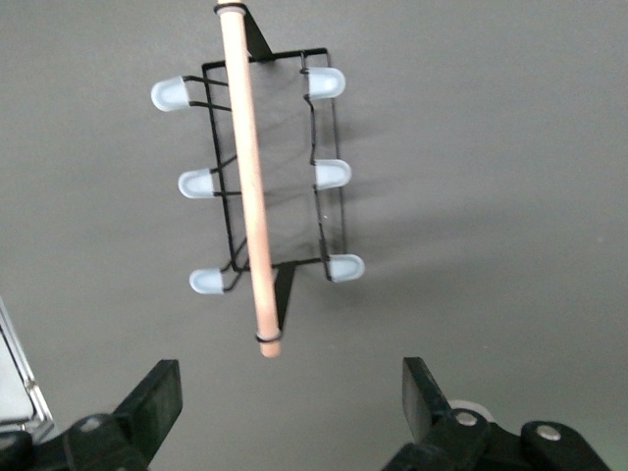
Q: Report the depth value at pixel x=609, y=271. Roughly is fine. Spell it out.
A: Forty-five centimetres.
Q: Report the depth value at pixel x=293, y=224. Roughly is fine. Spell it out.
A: Forty-three centimetres.
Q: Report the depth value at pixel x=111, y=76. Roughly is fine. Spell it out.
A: Thirty-nine centimetres.
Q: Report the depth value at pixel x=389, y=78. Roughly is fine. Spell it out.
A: Forty centimetres.
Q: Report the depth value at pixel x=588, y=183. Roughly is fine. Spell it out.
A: Forty-two centimetres.
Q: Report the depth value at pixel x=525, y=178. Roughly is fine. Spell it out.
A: Forty-two centimetres.
